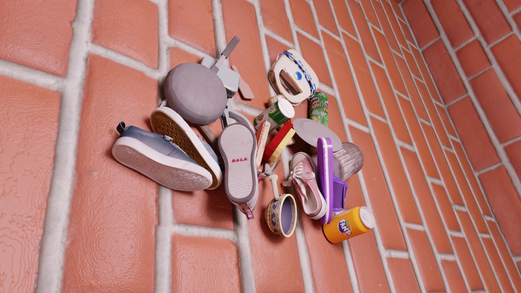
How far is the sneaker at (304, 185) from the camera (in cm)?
109.5
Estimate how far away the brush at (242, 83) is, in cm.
120.6
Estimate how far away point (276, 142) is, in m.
1.104
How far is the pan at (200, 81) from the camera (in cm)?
103.6
